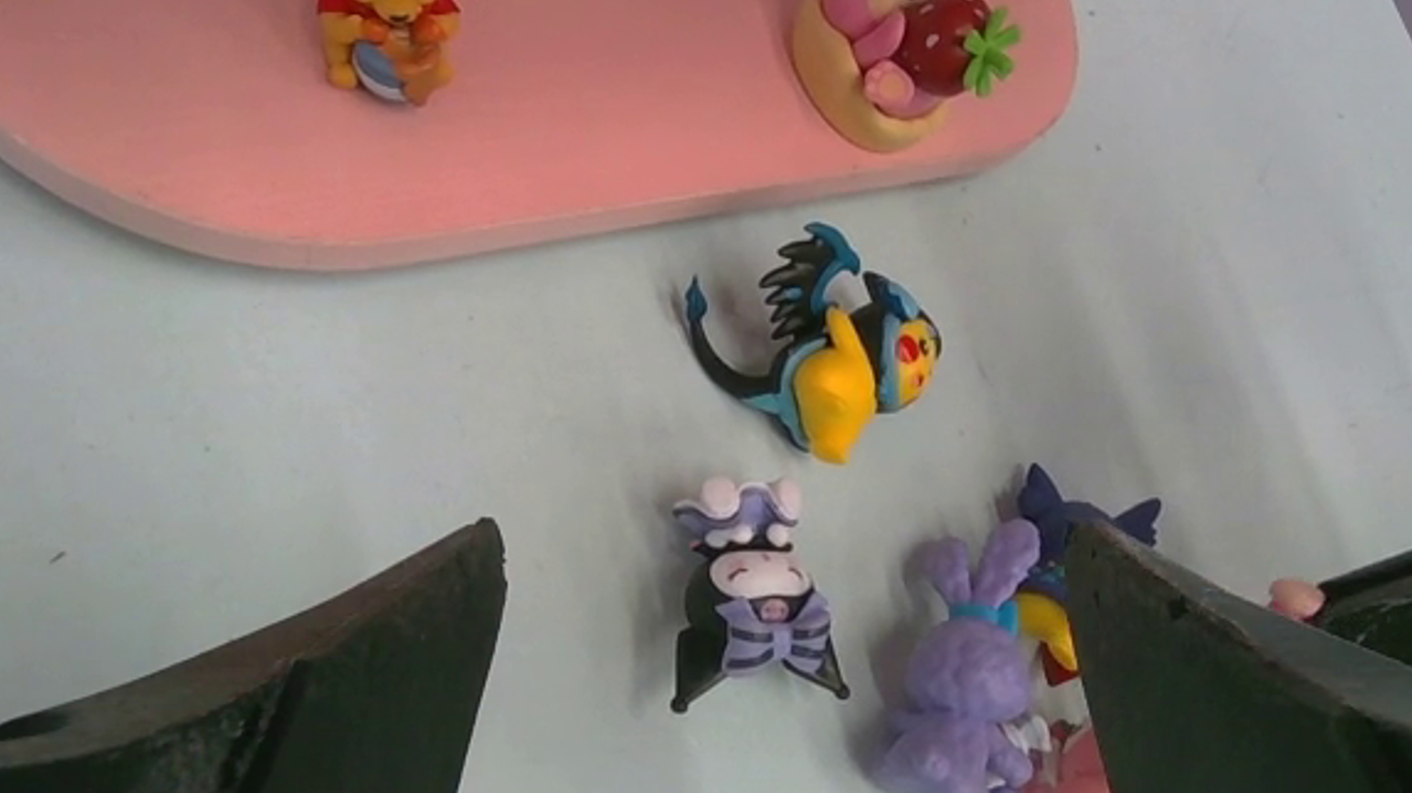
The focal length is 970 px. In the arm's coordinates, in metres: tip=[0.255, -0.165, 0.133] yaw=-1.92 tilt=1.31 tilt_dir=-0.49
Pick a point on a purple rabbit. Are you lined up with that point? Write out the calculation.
Purple rabbit: pixel (964, 668)
Where the gripper would land if it went straight down: (557, 661)
Error right in the picture ≈ 0.107 m
Error up in the picture ≈ 0.001 m
Picture right, in the arm's axes = (cos(yaw), sin(yaw)) = (cos(-1.92), sin(-1.92)) = (-0.342, -0.940)
Picture up, in the arm's axes = (-sin(yaw), cos(yaw)) = (0.940, -0.342)
Move = error right × picture right + error up × picture up = 0.107 × (-0.342, -0.940) + 0.001 × (0.940, -0.342) = (-0.036, -0.101) m
New position = tip + move = (0.255, -0.165) + (-0.036, -0.101) = (0.219, -0.266) m
Distance to move = √((-0.036)² + (-0.101)²) = 0.107 m
Lined up (within 0.02 m)? 0.107 ≥ 0.02, so no
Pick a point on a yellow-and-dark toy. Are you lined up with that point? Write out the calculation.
Yellow-and-dark toy: pixel (843, 350)
Where the gripper would land if it went straight down: (557, 661)
Error right in the picture ≈ 0.070 m
Error up in the picture ≈ 0.091 m
Picture right, in the arm's axes = (cos(yaw), sin(yaw)) = (cos(-1.92), sin(-1.92)) = (-0.342, -0.940)
Picture up, in the arm's axes = (-sin(yaw), cos(yaw)) = (0.940, -0.342)
Move = error right × picture right + error up × picture up = 0.070 × (-0.342, -0.940) + 0.091 × (0.940, -0.342) = (0.062, -0.097) m
New position = tip + move = (0.255, -0.165) + (0.062, -0.097) = (0.317, -0.262) m
Distance to move = √(0.062² + (-0.097)²) = 0.115 m
Lined up (within 0.02 m)? 0.115 ≥ 0.02, so no
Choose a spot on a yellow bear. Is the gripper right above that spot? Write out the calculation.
Yellow bear: pixel (383, 20)
Where the gripper would land if it went straight down: (557, 661)
Error right in the picture ≈ -0.069 m
Error up in the picture ≈ 0.134 m
Picture right, in the arm's axes = (cos(yaw), sin(yaw)) = (cos(-1.92), sin(-1.92)) = (-0.342, -0.940)
Picture up, in the arm's axes = (-sin(yaw), cos(yaw)) = (0.940, -0.342)
Move = error right × picture right + error up × picture up = -0.069 × (-0.342, -0.940) + 0.134 × (0.940, -0.342) = (0.150, 0.019) m
New position = tip + move = (0.255, -0.165) + (0.150, 0.019) = (0.405, -0.146) m
Distance to move = √(0.150² + 0.019²) = 0.151 m
Lined up (within 0.02 m)? 0.151 ≥ 0.02, so no
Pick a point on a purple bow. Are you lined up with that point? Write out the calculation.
Purple bow: pixel (755, 597)
Where the gripper would land if it went straight down: (557, 661)
Error right in the picture ≈ 0.043 m
Error up in the picture ≈ 0.016 m
Picture right, in the arm's axes = (cos(yaw), sin(yaw)) = (cos(-1.92), sin(-1.92)) = (-0.342, -0.940)
Picture up, in the arm's axes = (-sin(yaw), cos(yaw)) = (0.940, -0.342)
Move = error right × picture right + error up × picture up = 0.043 × (-0.342, -0.940) + 0.016 × (0.940, -0.342) = (0.000, -0.046) m
New position = tip + move = (0.255, -0.165) + (0.000, -0.046) = (0.255, -0.211) m
Distance to move = √(0.000² + (-0.046)²) = 0.046 m
Lined up (within 0.02 m)? 0.046 ≥ 0.02, so no
